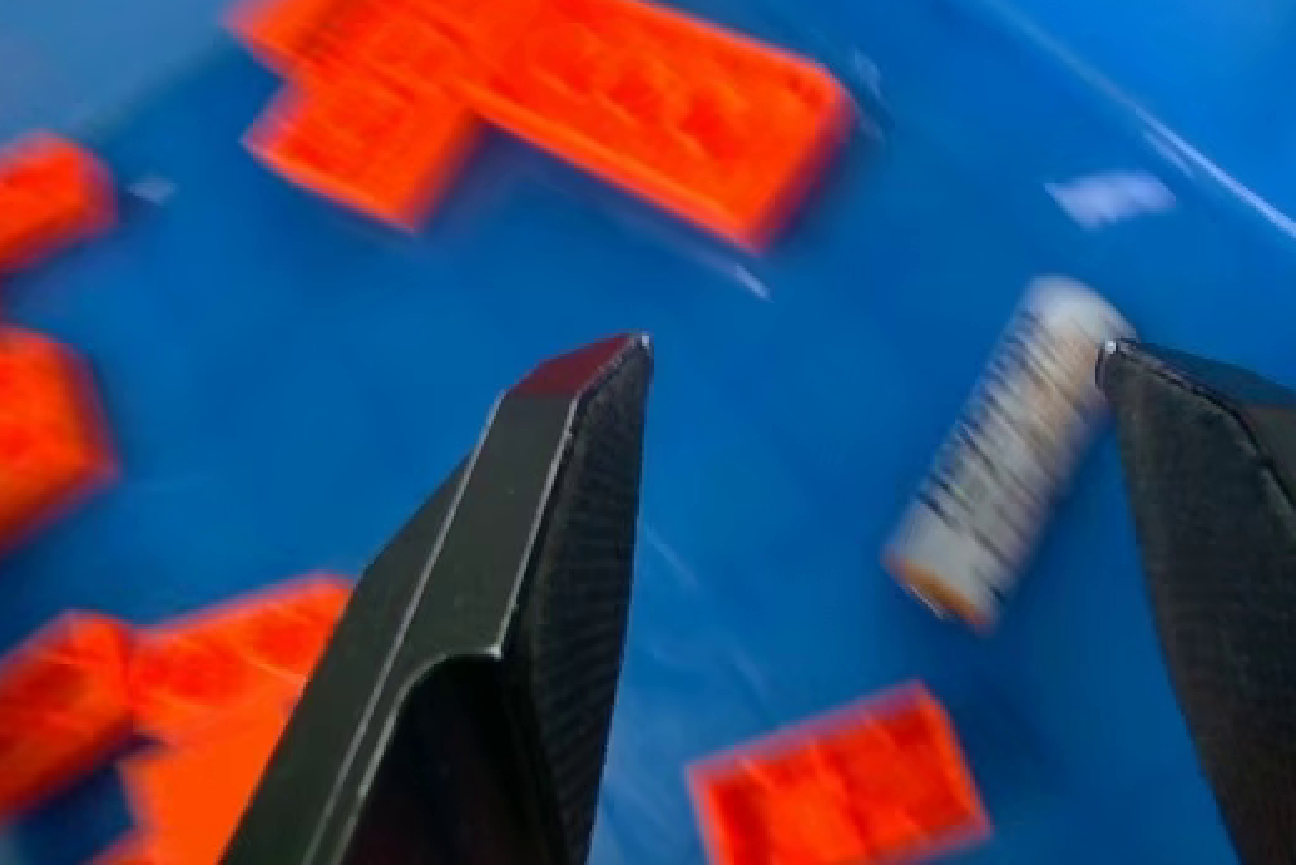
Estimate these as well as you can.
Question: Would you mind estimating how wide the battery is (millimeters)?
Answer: 18 mm

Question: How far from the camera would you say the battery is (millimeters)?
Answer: 135 mm

